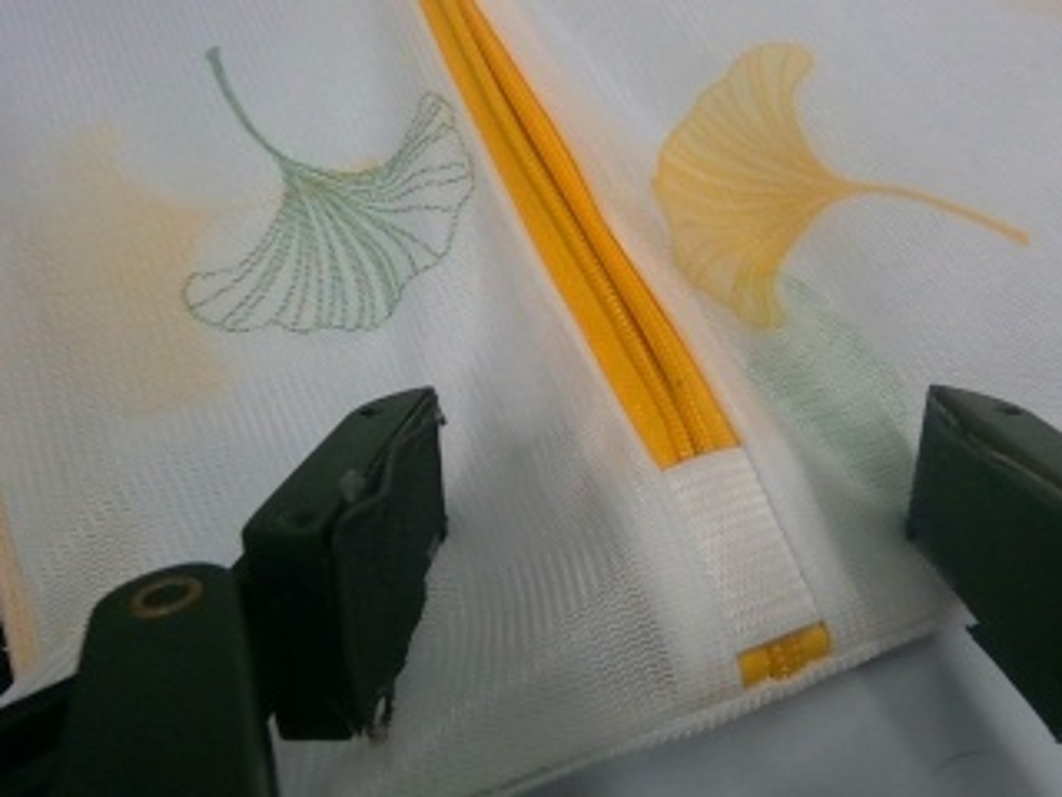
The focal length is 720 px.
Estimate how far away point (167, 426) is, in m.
0.095
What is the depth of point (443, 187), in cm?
10.6
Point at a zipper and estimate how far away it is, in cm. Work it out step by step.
Position in the image: (579, 270)
Edge pixels: (536, 248), (599, 212)
Size in pixels = √((599 - 536)² + (248 - 212)²) = 73 px
Real size ≈ 1.0 cm
Depth = focal length · real size / size in pixels = 720 · 1.0 / 73 = 9.9 cm
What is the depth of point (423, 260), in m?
0.103
